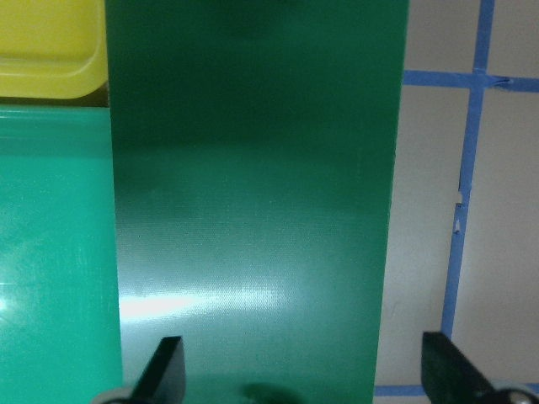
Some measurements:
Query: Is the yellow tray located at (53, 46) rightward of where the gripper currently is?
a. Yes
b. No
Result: b
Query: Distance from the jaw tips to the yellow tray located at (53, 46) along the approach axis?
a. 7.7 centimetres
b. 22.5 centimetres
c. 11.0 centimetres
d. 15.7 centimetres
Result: c
